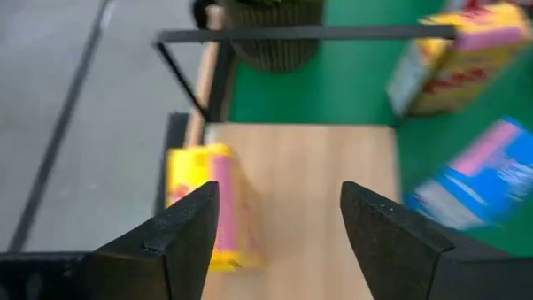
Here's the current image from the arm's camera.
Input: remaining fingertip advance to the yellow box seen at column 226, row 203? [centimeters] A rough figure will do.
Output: 4 cm
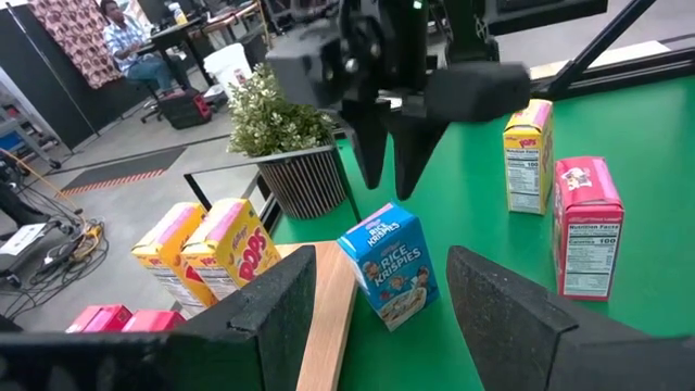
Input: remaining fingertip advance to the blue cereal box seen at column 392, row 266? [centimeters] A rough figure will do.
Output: 20 cm
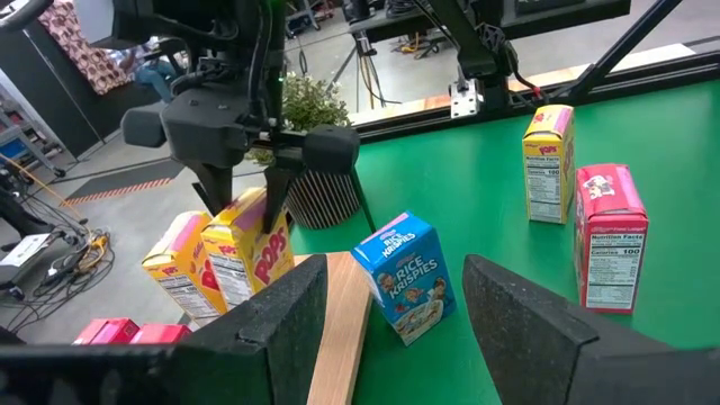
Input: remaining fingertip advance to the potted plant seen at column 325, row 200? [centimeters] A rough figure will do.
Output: 43 cm
